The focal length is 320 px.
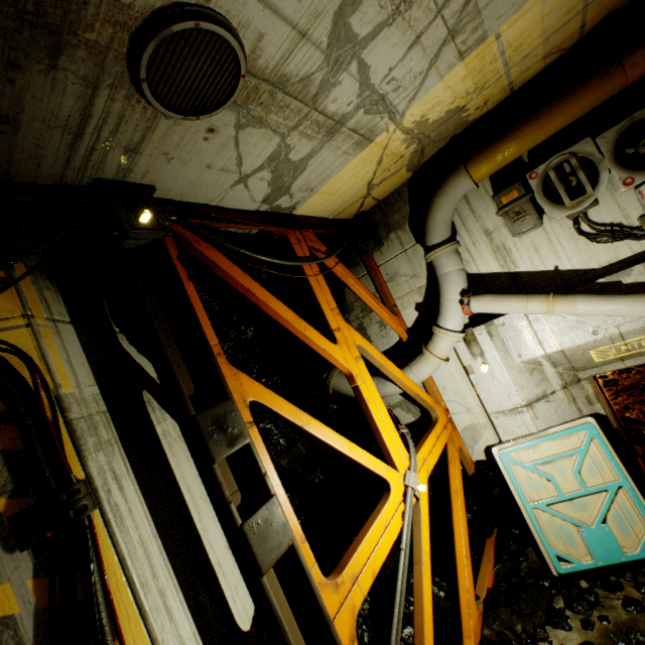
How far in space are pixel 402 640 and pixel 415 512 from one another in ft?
5.57

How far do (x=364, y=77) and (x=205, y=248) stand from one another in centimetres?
248

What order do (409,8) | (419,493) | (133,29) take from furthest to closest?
(419,493), (409,8), (133,29)

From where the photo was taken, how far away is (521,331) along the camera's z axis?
5.53 metres

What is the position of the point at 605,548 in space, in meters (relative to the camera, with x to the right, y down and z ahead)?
(4.18, 3.35, 4.77)

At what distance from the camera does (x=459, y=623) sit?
4.83 m

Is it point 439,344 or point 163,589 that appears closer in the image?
point 163,589

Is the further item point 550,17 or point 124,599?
point 550,17

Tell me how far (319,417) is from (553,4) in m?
6.67

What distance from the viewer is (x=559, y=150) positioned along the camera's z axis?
5.00 m

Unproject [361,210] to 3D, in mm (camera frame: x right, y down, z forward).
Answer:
(814, -2359, 6770)

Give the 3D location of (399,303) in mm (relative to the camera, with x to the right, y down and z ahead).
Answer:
(1673, -404, 6996)

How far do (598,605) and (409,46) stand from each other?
7.38m

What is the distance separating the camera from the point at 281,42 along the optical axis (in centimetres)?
252

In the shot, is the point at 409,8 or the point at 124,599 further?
the point at 409,8

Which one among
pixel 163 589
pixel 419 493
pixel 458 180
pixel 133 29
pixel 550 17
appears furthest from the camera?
pixel 458 180

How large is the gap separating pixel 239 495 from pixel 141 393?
1490mm

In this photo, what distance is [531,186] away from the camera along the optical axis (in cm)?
481

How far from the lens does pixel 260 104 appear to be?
2990mm

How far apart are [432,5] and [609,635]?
7.39m

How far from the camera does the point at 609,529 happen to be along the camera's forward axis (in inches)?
189

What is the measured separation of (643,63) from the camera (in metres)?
3.94

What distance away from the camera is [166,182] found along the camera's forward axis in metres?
3.42
